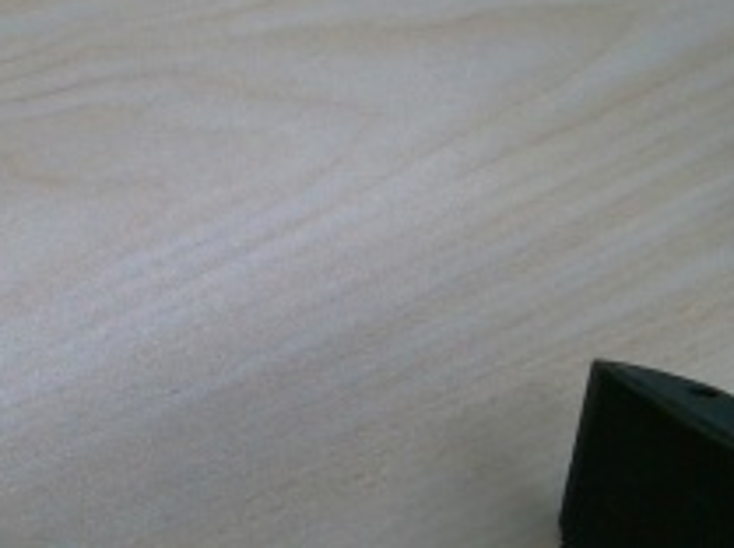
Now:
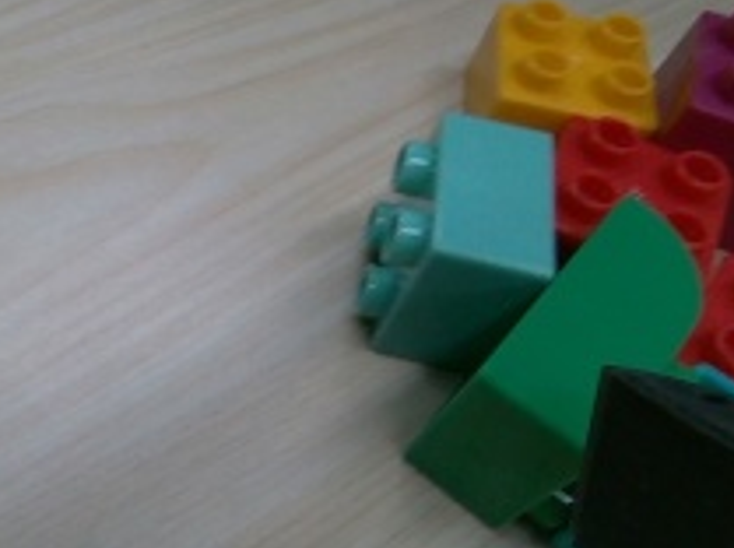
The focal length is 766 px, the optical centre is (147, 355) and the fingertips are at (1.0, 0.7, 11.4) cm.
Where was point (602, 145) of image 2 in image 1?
out of view
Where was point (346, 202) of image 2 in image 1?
out of view
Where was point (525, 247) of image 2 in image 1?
out of view
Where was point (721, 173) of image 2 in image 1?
out of view
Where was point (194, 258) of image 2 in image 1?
[631, 133]
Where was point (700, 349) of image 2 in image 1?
out of view
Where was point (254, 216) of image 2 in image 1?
[699, 92]
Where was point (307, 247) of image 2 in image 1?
out of view
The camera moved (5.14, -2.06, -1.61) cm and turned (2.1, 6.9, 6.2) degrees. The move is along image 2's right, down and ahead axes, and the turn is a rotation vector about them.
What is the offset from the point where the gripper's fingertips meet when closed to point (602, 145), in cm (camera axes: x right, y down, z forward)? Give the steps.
In image 1: out of view, so can't triangulate
Depth ≈ 14.2 cm
Right of the camera = (x - centre x) × depth / focal length = (602 - 147) × 14.2 / 766 = 8.4 cm
Down from the camera = (y - centre y) × depth / focal length = (145 - 355) × 14.2 / 766 = -3.9 cm
Offset = (right, down, depth) - fingertips = (8.4, -3.9, 14.2) - (1.0, 0.7, 11.4) = (7.4, -4.6, 2.8) cm
If I closed now, would that point be between the fingertips? no
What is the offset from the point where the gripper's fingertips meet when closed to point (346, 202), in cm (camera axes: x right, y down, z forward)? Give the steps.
In image 1: out of view, so can't triangulate
Depth ≈ 16.2 cm
Right of the camera = (x - centre x) × depth / focal length = (346 - 147) × 16.2 / 766 = 4.2 cm
Down from the camera = (y - centre y) × depth / focal length = (202 - 355) × 16.2 / 766 = -3.2 cm
Offset = (right, down, depth) - fingertips = (4.2, -3.2, 16.2) - (1.0, 0.7, 11.4) = (3.2, -3.9, 4.8) cm
If I closed now, would that point be between the fingertips? no
